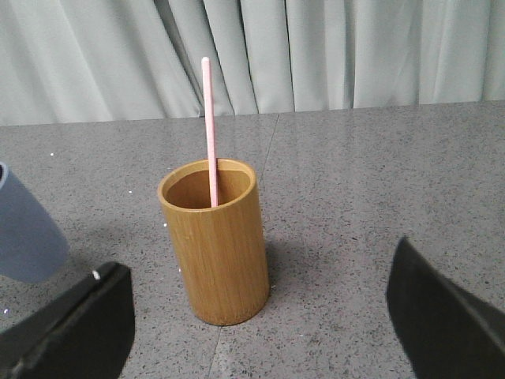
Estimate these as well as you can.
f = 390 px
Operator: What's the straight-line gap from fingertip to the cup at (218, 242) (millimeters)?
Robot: 189 millimetres
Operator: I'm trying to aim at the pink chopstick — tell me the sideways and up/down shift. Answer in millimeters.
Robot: left 43 millimetres and up 48 millimetres
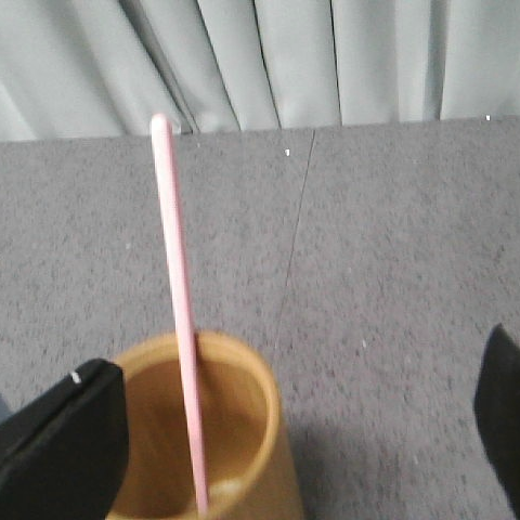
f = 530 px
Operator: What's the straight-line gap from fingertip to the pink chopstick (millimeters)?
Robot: 131 millimetres
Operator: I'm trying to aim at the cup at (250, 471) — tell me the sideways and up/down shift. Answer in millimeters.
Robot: left 16 millimetres and down 66 millimetres
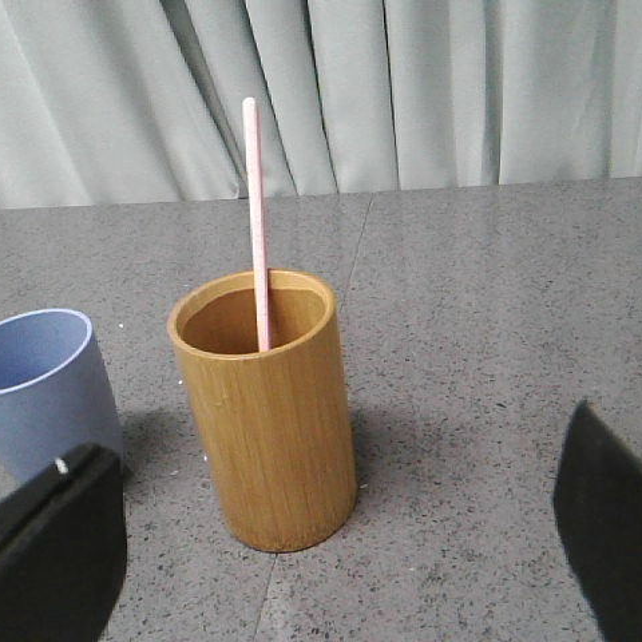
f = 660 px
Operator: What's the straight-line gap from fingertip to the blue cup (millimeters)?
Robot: 331 millimetres
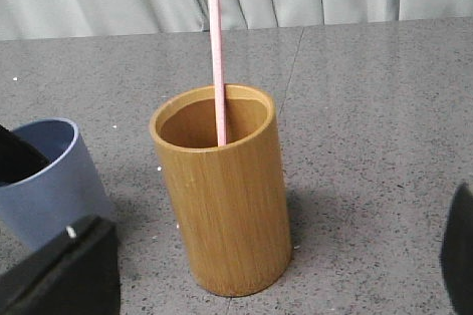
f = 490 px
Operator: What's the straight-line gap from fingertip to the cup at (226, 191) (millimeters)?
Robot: 189 millimetres
